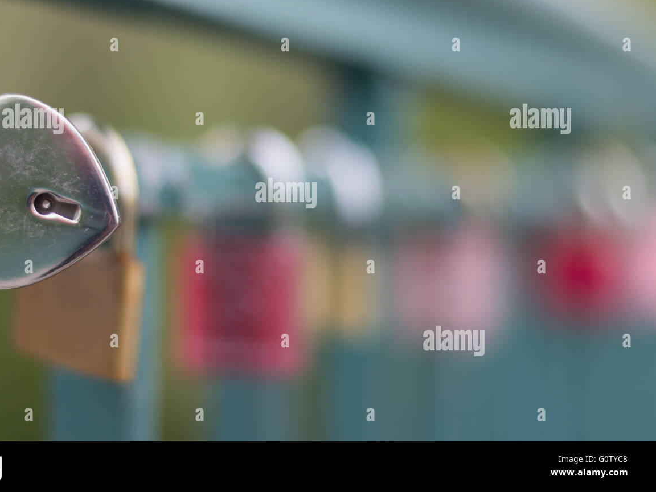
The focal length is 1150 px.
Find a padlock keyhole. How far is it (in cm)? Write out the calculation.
Pixel: (54, 206)
Opposite edges: (29, 199), (79, 215)
Apparent size = sqrt((79 - 29)^2 + (215 - 199)^2) = 52 px
Real size ≈ 1.1 cm
Depth = focal length * real size / apparent size = 1150 * 1.1 / 52 = 24.3 cm
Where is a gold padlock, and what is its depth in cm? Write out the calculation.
Pixel: (91, 287)
Opposite edges: (76, 370), (120, 136)
Apparent size = sqrt((120 - 76)^2 + (370 - 136)^2) = 238 px
Real size ≈ 5.7 cm
Depth = focal length * real size / apparent size = 1150 * 5.7 / 238 = 27.5 cm
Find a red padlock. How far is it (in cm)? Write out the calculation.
Pixel: (241, 304)
Opposite edges: (238, 233), (244, 372)
Apparent size = sqrt((244 - 238)^2 + (372 - 233)^2) = 139 px
Real size ≈ 4.7 cm
Depth = focal length * real size / apparent size = 1150 * 4.7 / 139 = 38.9 cm
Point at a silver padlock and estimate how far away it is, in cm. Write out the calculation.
Pixel: (24, 196)
Opposite edges: (11, 287), (39, 101)
Apparent size = sqrt((39 - 11)^2 + (287 - 101)^2) = 188 px
Real size ≈ 3.9 cm
Depth = focal length * real size / apparent size = 1150 * 3.9 / 188 = 23.9 cm
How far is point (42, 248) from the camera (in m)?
0.240
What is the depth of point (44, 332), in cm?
28.9
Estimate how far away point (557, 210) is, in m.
0.528
